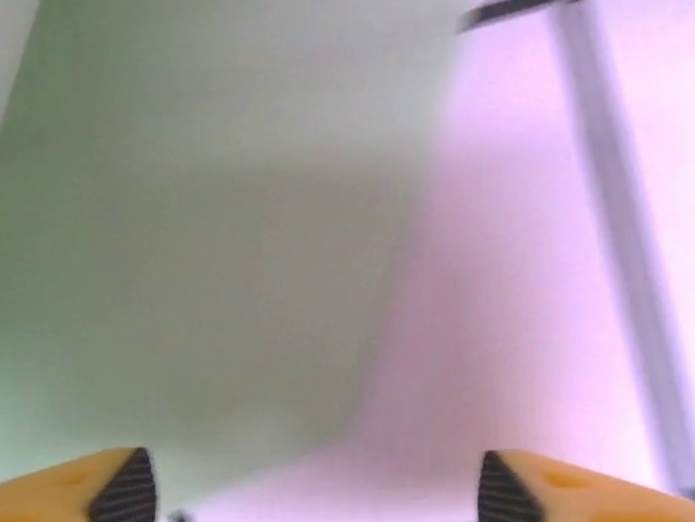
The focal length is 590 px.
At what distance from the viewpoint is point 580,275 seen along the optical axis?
0.380 ft

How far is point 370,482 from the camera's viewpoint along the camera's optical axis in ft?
0.393

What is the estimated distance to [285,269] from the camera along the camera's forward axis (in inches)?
4.80

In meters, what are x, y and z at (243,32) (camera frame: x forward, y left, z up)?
(0.123, 0.022, 0.048)

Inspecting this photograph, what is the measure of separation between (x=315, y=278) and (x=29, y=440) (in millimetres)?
75

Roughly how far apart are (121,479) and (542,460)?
6.0cm

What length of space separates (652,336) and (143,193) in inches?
4.17

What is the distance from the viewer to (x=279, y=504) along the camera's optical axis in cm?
12.2

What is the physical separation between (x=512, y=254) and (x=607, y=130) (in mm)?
29

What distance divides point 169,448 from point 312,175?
2.59 inches

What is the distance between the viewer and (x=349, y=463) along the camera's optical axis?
12.0cm

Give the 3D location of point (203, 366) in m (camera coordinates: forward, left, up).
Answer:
(0.124, 0.031, -0.022)

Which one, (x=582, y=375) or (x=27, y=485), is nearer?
(x=27, y=485)

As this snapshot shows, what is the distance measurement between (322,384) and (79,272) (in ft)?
0.193

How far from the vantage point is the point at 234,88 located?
0.123m

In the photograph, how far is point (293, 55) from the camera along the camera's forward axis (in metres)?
0.122

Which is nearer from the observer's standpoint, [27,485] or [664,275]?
[27,485]

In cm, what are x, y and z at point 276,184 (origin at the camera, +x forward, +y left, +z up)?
(12.2, 1.5, 1.6)

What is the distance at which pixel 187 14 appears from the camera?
0.407ft

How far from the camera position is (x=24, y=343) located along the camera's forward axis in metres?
0.128
